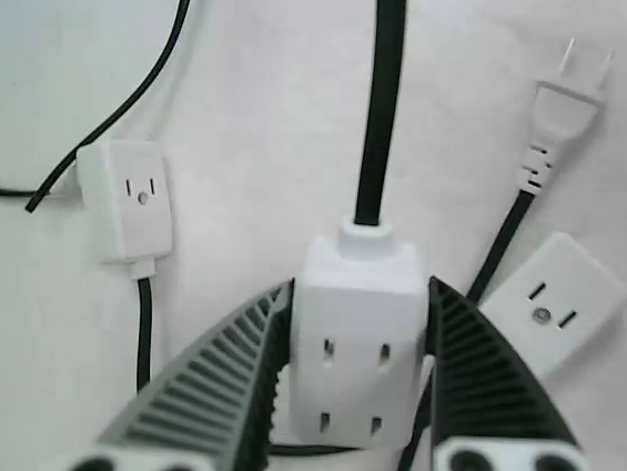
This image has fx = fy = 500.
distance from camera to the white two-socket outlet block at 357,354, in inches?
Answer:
Approximately 4.3 in.
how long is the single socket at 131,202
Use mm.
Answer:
About 45 mm, I think.
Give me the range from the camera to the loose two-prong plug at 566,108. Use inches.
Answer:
It's roughly 6.2 in from the lens.
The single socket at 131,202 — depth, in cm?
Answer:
I'd estimate 18.5 cm.
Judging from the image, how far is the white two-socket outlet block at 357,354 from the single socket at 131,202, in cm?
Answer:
Around 11.4 cm.
